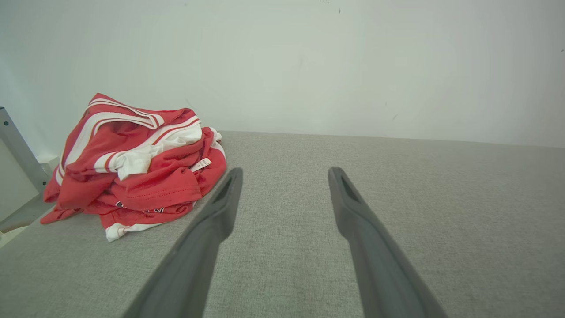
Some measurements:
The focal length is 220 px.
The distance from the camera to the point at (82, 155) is 8.9 inches.
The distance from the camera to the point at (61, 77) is 22.7 inches.
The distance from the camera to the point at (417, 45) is 19.3 inches.
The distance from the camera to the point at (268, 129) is 24.2 inches.
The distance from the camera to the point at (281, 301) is 6.8 inches.
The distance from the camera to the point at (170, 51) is 21.0 inches.
